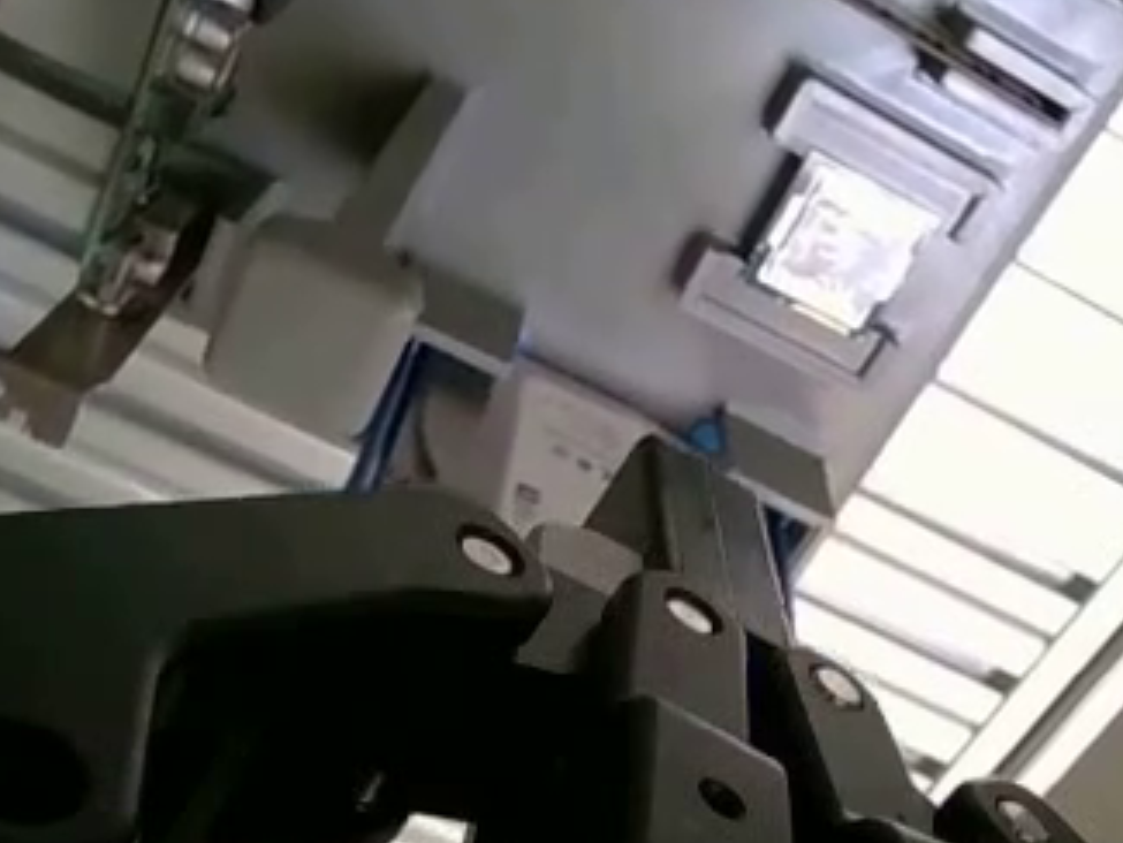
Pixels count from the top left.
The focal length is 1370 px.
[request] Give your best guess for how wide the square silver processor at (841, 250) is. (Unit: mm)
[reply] 36 millimetres
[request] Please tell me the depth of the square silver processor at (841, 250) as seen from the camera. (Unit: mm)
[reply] 340 millimetres
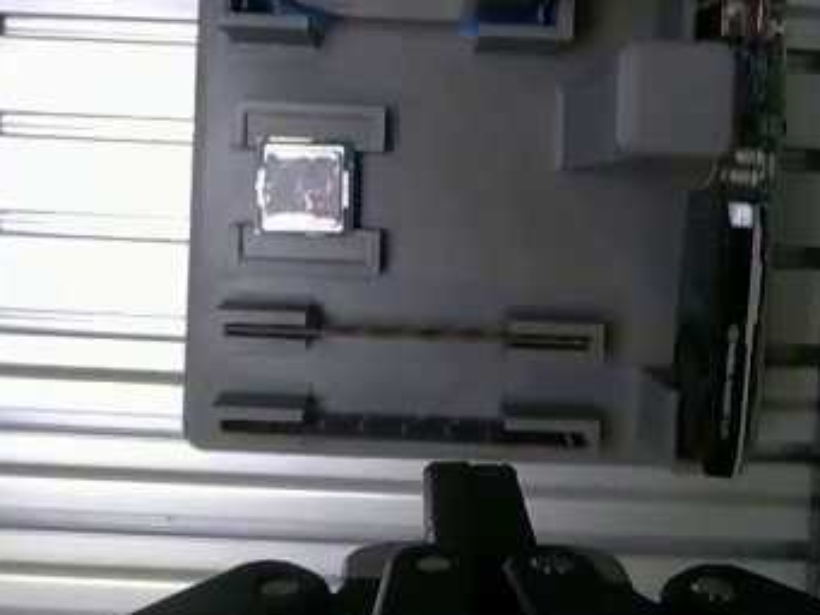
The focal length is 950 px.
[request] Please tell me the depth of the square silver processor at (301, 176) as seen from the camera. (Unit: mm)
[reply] 357 millimetres
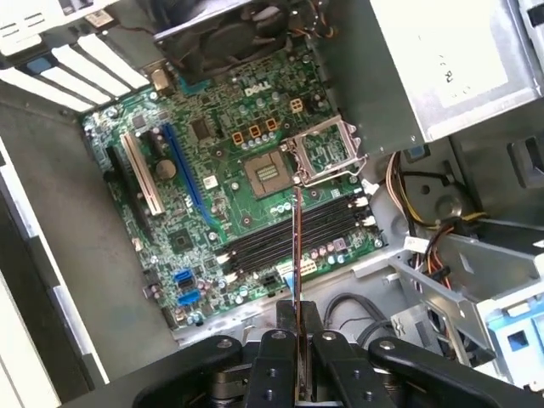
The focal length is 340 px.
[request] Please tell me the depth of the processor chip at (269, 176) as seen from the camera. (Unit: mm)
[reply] 346 millimetres
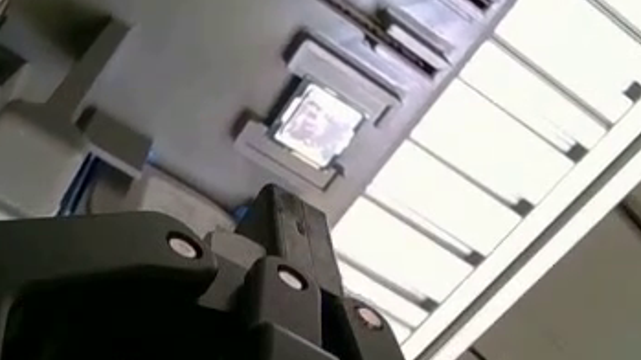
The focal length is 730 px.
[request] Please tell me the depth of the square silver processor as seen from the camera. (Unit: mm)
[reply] 351 millimetres
